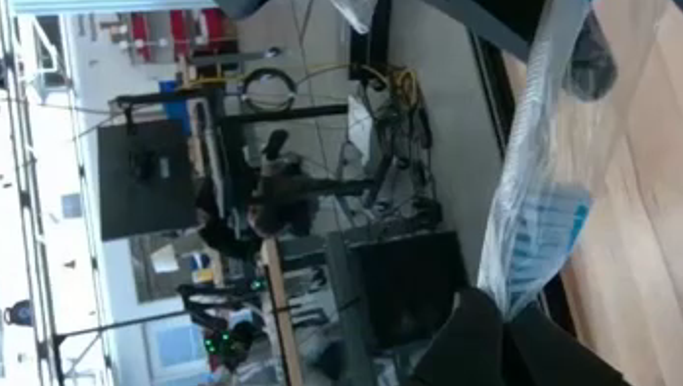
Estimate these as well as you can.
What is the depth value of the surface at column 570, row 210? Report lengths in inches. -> It's about 4.1 inches away.
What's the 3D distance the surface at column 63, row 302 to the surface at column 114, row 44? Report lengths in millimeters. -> Somewhere around 1888 millimeters.
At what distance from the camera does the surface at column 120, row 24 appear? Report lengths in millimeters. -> 4990 millimeters, roughly.
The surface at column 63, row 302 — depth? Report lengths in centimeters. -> Around 454.6 centimeters.
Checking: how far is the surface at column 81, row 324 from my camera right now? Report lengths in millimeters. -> Approximately 4521 millimeters.
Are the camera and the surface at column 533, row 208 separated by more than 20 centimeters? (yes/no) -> no
